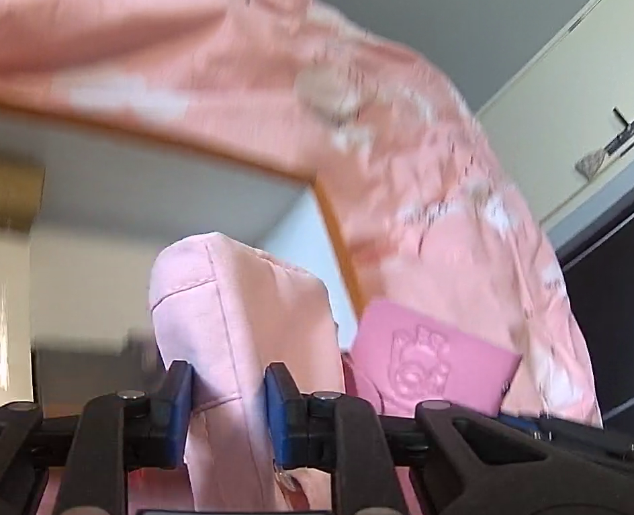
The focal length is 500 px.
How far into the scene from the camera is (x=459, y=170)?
106.8 cm

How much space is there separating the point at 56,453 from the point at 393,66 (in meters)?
1.32

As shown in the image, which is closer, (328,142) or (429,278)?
(429,278)

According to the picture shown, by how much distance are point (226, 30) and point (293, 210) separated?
0.808 ft

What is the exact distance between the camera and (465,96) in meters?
2.60

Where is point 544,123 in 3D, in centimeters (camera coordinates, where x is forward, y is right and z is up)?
(233.2, 118.9, 66.8)

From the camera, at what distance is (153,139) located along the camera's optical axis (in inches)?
13.75

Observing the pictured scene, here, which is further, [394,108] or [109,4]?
[394,108]

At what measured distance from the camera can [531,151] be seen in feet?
7.82

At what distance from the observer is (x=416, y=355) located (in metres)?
0.22

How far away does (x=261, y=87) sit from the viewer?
585mm

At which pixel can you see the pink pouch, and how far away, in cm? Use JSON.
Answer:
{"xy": [232, 315], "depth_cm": 13.5}

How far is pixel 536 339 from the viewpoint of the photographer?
0.70m

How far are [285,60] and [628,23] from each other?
2.29 meters

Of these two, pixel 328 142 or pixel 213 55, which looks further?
pixel 328 142

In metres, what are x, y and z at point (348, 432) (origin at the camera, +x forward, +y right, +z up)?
(0.088, 0.007, -0.032)

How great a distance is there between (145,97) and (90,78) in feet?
0.21

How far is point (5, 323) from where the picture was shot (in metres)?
0.28
